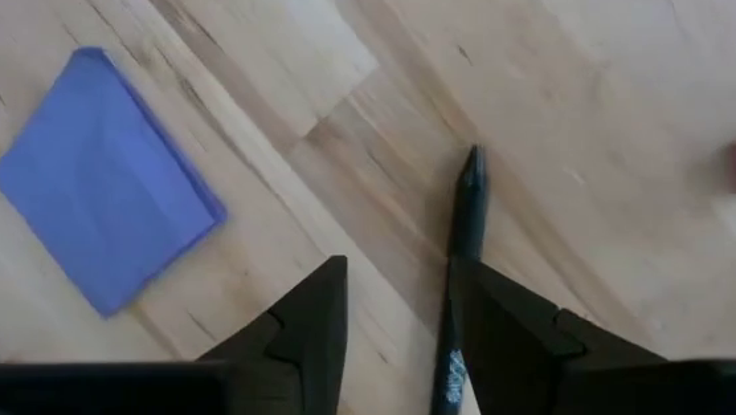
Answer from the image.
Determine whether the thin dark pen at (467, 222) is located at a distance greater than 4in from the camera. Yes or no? Yes.
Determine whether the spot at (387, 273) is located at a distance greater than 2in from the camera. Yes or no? Yes.
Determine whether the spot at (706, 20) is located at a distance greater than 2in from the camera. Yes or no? Yes.
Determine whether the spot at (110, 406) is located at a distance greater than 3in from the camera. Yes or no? No.
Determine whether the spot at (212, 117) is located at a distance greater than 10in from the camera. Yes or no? No.
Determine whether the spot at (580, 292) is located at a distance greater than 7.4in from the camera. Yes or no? No.
